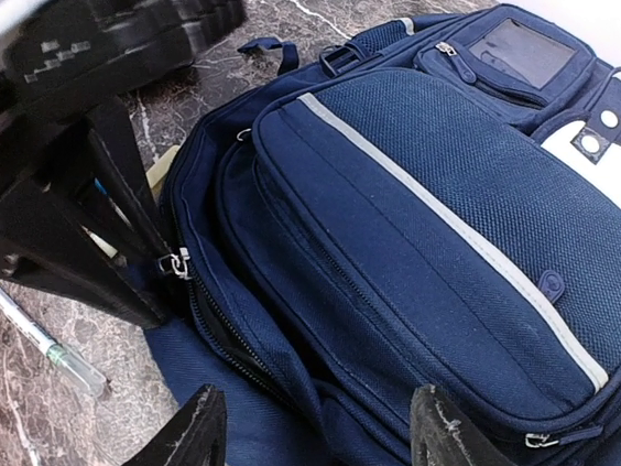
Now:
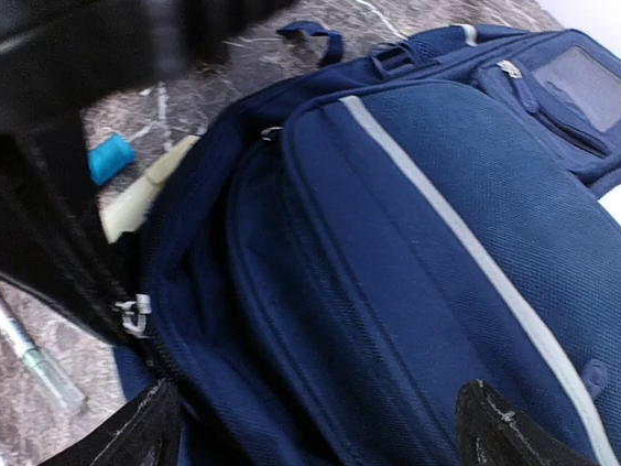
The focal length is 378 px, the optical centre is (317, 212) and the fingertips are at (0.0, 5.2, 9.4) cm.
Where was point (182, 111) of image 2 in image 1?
[164, 129]
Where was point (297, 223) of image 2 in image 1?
[276, 201]
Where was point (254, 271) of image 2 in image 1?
[247, 241]
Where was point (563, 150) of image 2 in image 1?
[502, 108]
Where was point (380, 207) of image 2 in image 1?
[341, 175]
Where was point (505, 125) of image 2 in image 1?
[445, 95]
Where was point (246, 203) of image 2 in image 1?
[231, 191]
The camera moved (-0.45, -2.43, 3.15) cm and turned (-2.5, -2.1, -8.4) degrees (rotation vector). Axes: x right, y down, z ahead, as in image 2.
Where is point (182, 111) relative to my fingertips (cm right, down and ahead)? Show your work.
Same point in image 1: (164, 129)
Lens distortion: too large to triangulate
Estimated depth ≈ 25.9 cm
Right of the camera ≈ -10.0 cm
Down from the camera ≈ -7.4 cm
Offset = (right, down, depth) - fingertips = (-10.0, -7.4, 25.9) - (0.0, 5.2, 9.4) = (-10.0, -12.6, 16.5) cm
Between the fingers? no
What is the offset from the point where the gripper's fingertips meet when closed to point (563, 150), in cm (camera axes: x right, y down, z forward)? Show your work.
Same point in image 1: (502, 108)
Lens distortion: noticeable, but triangulation still works here
Corrected for the turn = (502, 108) rotated by (2.5, 2.1, 8.4) degrees = (537, 118)
Parallax in y = 118 - 150 = -32 px
Pixels from centre = 118 - 212 = -94 px
Depth = (focal length * move down - pixels from centre * move ahead) / parallax = (378 * (-2.43) - (-94) * 3.15) / (-32) = (-918.54 - (-296.1)) / (-32) = -622.44 / (-32) = 19.5 cm
Right of the camera ≈ 15.0 cm
Down from the camera ≈ -3.8 cm
Offset = (right, down, depth) - fingertips = (15.0, -3.8, 19.5) - (0.0, 5.2, 9.4) = (15.0, -9.0, 10.1) cm
Between the fingers? no
